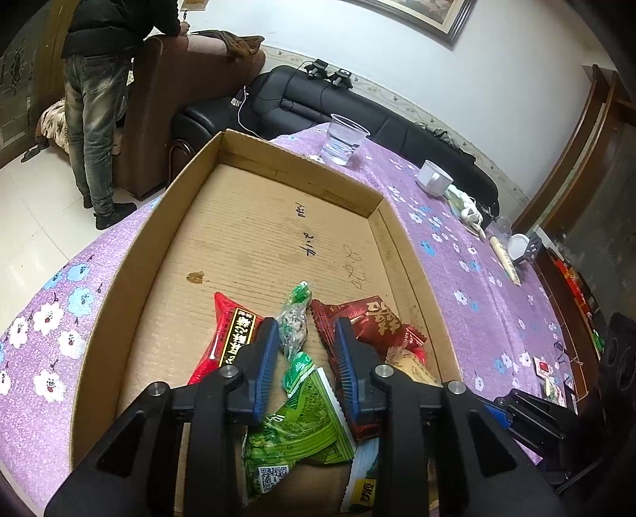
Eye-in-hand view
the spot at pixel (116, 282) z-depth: 8.3 centimeters
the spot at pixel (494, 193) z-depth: 132.6 centimeters
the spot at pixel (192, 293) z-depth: 13.5 centimeters
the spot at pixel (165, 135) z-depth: 100.5 centimeters
